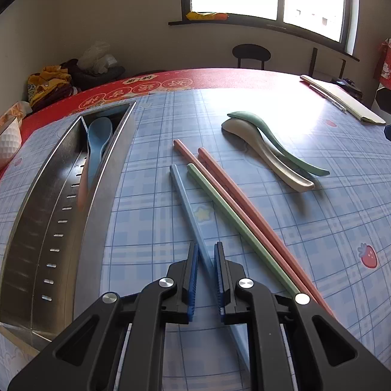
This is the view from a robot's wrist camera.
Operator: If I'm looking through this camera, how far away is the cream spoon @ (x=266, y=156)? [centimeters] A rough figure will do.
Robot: 18 cm.
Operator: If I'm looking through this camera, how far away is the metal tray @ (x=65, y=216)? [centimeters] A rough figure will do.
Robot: 16 cm.
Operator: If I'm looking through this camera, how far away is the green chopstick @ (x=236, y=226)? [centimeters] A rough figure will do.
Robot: 14 cm.
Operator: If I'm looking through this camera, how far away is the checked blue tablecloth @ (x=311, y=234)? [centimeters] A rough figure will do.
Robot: 13 cm.
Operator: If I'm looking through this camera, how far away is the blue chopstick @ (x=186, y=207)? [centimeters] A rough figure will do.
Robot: 15 cm.
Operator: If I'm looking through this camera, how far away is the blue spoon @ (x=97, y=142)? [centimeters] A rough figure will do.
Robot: 20 cm.
